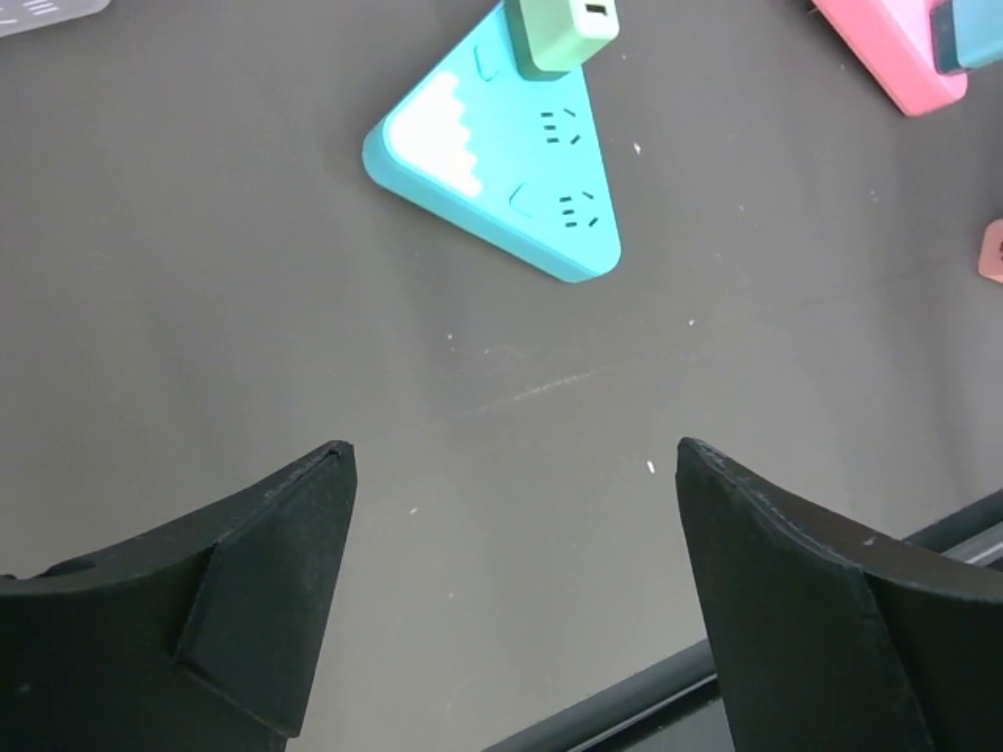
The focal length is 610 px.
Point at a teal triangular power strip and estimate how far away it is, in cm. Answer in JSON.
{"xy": [489, 148], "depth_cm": 28.2}
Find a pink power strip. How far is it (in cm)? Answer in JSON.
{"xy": [889, 35], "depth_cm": 36.4}
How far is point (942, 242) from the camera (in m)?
0.434
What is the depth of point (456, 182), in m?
0.274
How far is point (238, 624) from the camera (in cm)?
8.8
